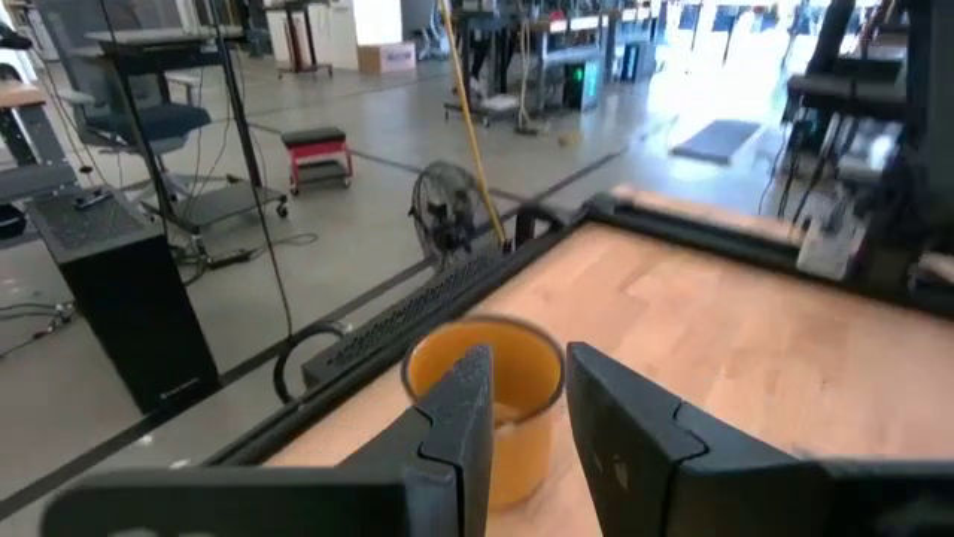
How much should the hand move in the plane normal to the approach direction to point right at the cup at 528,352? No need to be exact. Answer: 25 mm right, then 127 mm down
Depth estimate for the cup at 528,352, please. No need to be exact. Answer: about 368 mm
